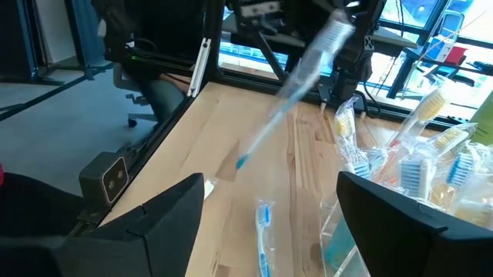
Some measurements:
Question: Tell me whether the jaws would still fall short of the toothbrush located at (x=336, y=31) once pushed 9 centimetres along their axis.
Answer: Yes.

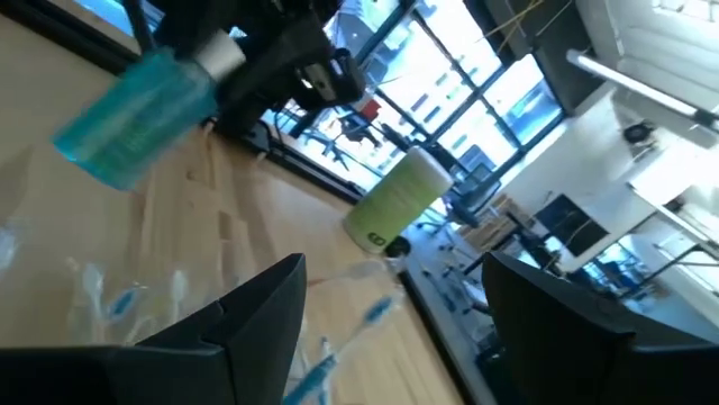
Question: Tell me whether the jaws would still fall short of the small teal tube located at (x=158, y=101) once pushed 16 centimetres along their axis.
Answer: No.

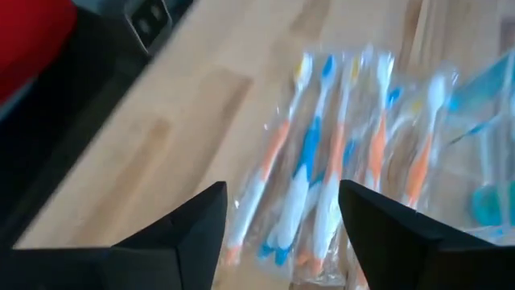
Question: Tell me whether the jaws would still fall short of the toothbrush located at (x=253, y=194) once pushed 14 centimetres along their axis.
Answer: No.

